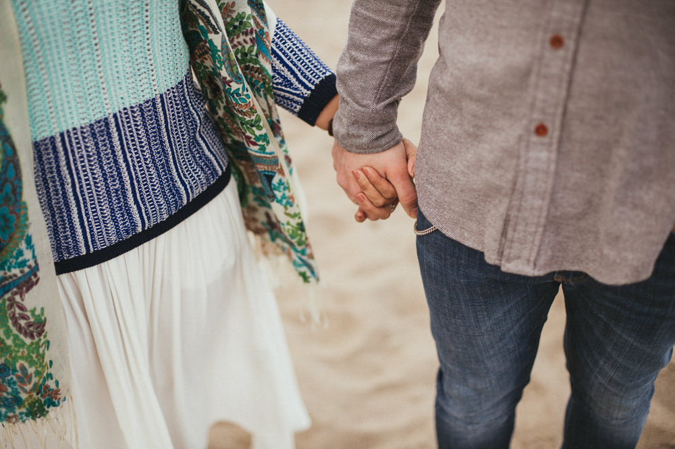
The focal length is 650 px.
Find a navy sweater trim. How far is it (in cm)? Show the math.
Pixel: (144, 233)
Edge pixels: (57, 273), (231, 176)
Span in pixels = √((231 - 57)² + (273 - 176)²) = 199 px
Actual span ≈ 28.5 cm
Distance from the camera = focal length · actual span / span in pixels = 650 · 28.5 / 199 = 93.1 cm
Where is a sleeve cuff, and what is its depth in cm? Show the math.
Pixel: (366, 129)
Edge pixels: (333, 126), (400, 131)
Span in pixels = √((400 - 333)² + (131 - 126)²) = 67 px
Actual span ≈ 10.3 cm
Distance from the camera = focal length · actual span / span in pixels = 650 · 10.3 / 67 = 99.9 cm
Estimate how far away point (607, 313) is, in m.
0.895
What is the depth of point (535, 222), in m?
0.785
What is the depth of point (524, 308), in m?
0.956
